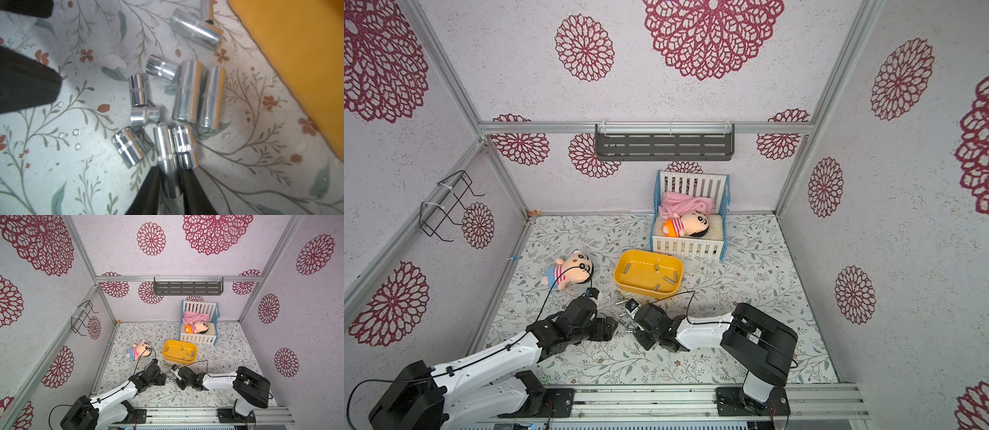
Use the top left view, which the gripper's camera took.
Q: Give an estimate of the distance between the spot at pixel (179, 81) and the long chrome screw near (164, 148).
A: 2.0 inches
Q: Guess how far the spot at pixel (73, 111) is from the lens.
A: 4.4 inches
Q: The spot at pixel (179, 81) closer than 2 inches to the lens? Return a boolean.
A: False
Q: Depth comparison between the spot at pixel (97, 17) and the spot at pixel (47, 186): which is farther?
A: The spot at pixel (97, 17)
Q: Can you tell how far the spot at pixel (291, 129) is from the camera?
A: 4.1 inches
Q: camera to the long chrome screw near (164, 148) distance pls
A: 3.6 inches
